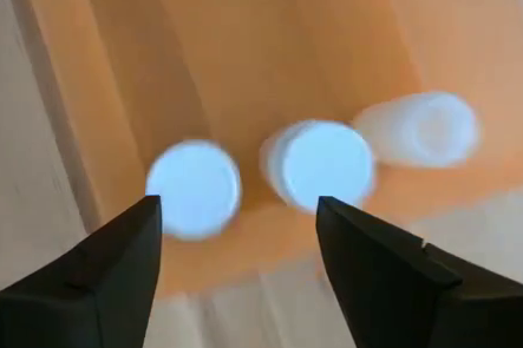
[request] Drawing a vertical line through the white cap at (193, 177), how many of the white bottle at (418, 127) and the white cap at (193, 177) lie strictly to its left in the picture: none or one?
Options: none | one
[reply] none
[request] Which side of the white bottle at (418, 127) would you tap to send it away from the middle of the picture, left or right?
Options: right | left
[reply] left
